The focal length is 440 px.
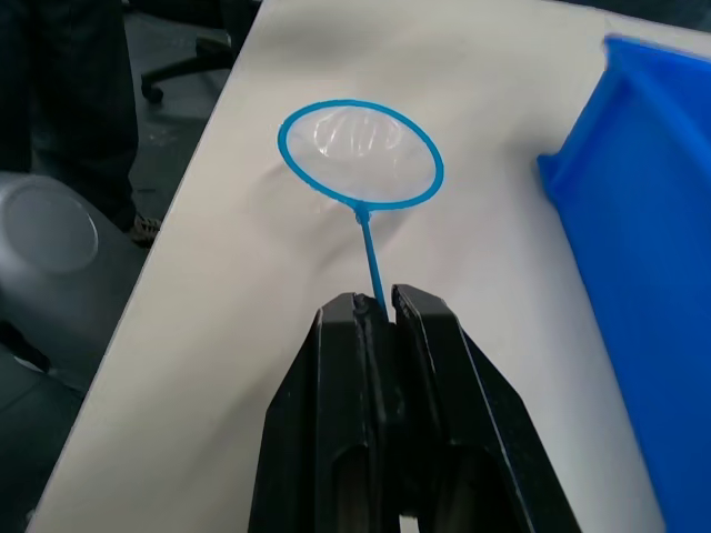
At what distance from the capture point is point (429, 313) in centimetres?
7.3

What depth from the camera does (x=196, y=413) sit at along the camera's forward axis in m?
0.15

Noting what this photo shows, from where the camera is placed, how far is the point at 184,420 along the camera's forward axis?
0.15 meters

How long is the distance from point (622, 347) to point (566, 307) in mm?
30

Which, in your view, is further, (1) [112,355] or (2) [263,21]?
(2) [263,21]

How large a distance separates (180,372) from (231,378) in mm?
18

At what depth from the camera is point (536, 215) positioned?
24.8 cm

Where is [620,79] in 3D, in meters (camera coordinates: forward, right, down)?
(0.219, 0.134, -0.092)

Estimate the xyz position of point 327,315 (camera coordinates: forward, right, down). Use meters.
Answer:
(0.074, -0.005, 0.009)

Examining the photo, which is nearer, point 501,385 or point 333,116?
point 501,385

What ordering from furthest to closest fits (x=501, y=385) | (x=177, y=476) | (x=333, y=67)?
(x=333, y=67)
(x=177, y=476)
(x=501, y=385)

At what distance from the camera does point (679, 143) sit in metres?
0.18

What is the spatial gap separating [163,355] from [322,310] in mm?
107

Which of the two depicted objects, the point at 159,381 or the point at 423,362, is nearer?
the point at 423,362

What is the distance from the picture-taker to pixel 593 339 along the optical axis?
20.0cm

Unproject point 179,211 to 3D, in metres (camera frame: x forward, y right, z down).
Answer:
(0.204, -0.083, -0.023)

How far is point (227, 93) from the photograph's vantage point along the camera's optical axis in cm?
27.7

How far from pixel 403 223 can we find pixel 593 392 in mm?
113

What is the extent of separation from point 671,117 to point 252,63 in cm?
25.6

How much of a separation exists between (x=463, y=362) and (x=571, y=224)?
0.22 metres

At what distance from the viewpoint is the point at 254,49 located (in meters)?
0.32

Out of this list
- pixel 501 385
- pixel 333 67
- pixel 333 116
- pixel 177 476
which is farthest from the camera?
pixel 333 67

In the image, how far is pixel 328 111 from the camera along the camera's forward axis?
0.669 ft
